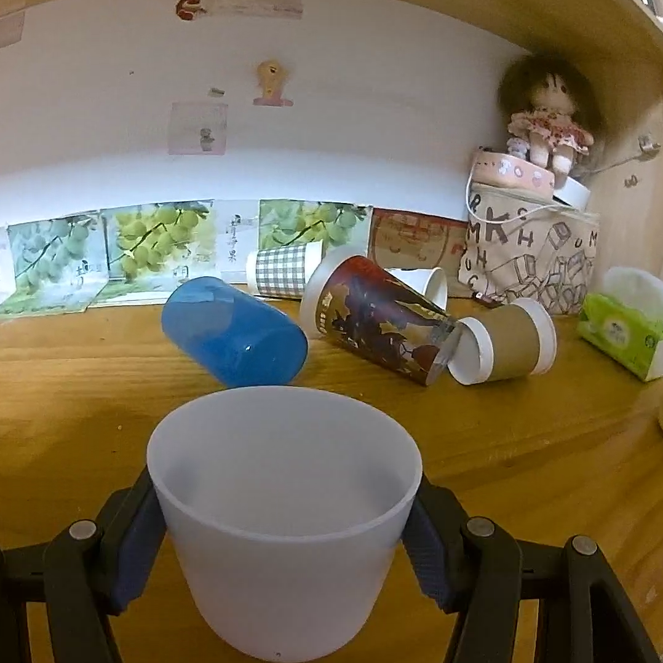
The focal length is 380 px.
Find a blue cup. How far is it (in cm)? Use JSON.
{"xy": [238, 336], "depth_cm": 24.4}
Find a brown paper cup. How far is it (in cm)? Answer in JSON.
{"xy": [508, 342], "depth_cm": 26.3}
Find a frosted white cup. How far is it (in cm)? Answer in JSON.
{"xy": [285, 492], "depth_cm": 11.7}
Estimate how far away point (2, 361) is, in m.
0.289
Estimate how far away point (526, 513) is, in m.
0.170
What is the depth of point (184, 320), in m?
0.270
